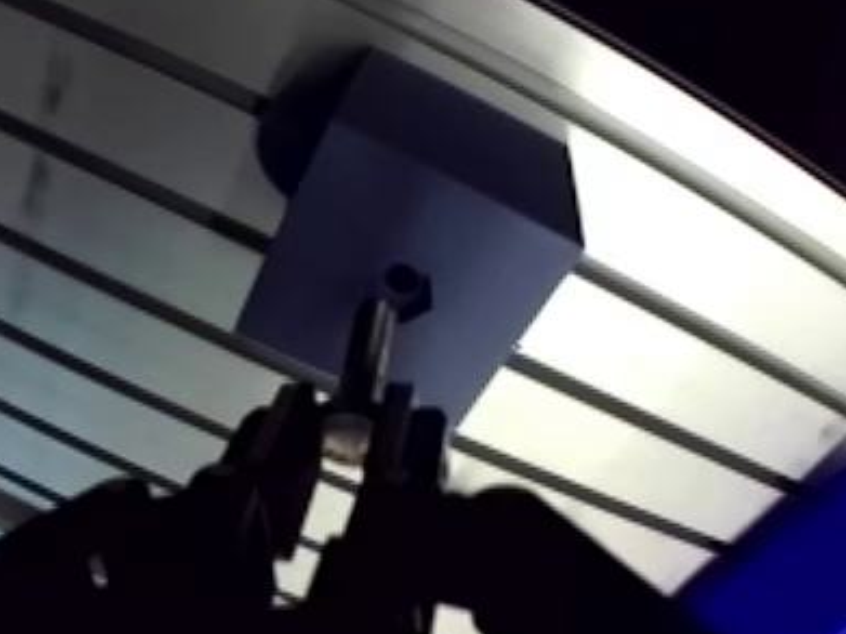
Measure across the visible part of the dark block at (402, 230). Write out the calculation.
Real span ≈ 9.7 cm
Edge pixels: (332, 372), (470, 96)
Span in the image = √((470 - 332)² + (372 - 96)²) = 309 px
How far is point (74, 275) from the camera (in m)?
0.309
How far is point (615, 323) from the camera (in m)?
0.316
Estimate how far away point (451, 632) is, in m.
0.433
